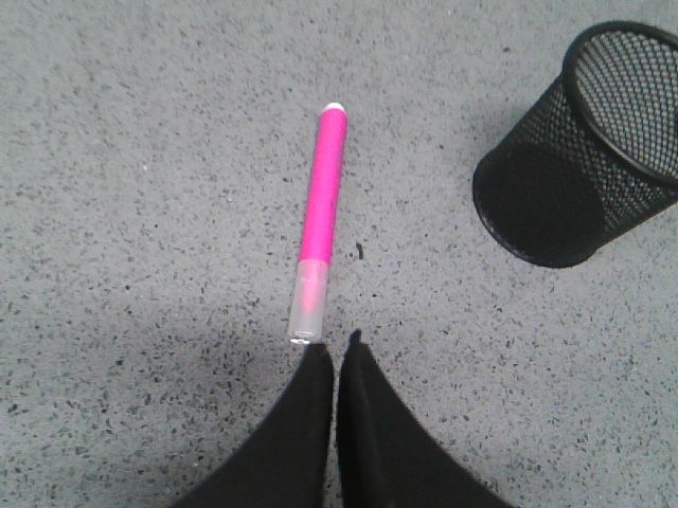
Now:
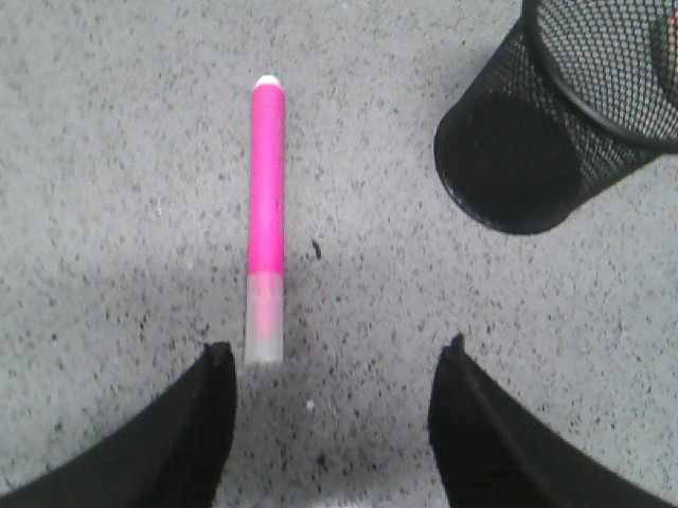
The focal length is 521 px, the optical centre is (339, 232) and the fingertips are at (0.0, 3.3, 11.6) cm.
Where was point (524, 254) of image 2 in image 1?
[547, 284]
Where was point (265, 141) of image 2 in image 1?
[327, 154]
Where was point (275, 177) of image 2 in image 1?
[333, 183]
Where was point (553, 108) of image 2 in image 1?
[582, 159]
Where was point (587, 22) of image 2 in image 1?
[622, 78]
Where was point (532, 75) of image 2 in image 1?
[566, 122]
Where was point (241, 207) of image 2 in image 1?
[298, 206]
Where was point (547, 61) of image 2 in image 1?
[582, 103]
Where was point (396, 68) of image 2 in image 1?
[445, 112]
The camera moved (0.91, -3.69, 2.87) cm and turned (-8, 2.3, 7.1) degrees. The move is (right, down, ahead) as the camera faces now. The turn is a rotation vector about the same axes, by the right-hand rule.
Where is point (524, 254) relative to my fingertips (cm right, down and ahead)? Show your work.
In image 1: (547, 284)
Lens distortion: small
Corrected for the turn = (547, 284) rotated by (8, -2.3, -7.1) degrees = (523, 187)
Shift in y = 187 − 254 = -67 px
Pixels from centre = 187 − 232 = -45 px
Depth = (focal length × move down − pixels from centre × move ahead) / shift = (521 × (-3.69) − (-45) × 2.87) / (-67) = (-1922.49 − (-129.15)) / (-67) = -1793.34 / (-67) = 26.8 cm
Right of the camera = (x − centre x) × depth / focal length = (524 − 339) × 26.8 / 521 = 9.5 cm
Down from the camera = (y − centre y) × depth / focal length = (254 − 232) × 26.8 / 521 = 1.1 cm
From the fingertips = (right, down, depth) − fingertips = (9.5, 1.1, 26.8) − (0.0, 3.3, 11.6) = (9.5, -2.2, 15.2) cm
Between the fingers? no
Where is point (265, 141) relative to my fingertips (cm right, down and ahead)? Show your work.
In image 1: (327, 154)
Lens distortion: small
Corrected for the turn = (327, 154) rotated by (8, -2.3, -7.1) degrees = (291, 81)
Shift in y = 81 − 141 = -60 px
Pixels from centre = 81 − 232 = -151 px
Depth = (focal length × move down − pixels from centre × move ahead) / shift = (521 × (-3.69) − (-151) × 2.87) / (-60) = (-1922.49 − (-433.37)) / (-60) = -1489.12 / (-60) = 24.8 cm
Right of the camera = (x − centre x) × depth / focal length = (265 − 339) × 24.8 / 521 = -3.5 cm
Down from the camera = (y − centre y) × depth / focal length = (141 − 232) × 24.8 / 521 = -4.3 cm
From the fingertips = (right, down, depth) − fingertips = (-3.5, -4.3, 24.8) − (0.0, 3.3, 11.6) = (-3.5, -7.6, 13.2) cm
Between the fingers? no
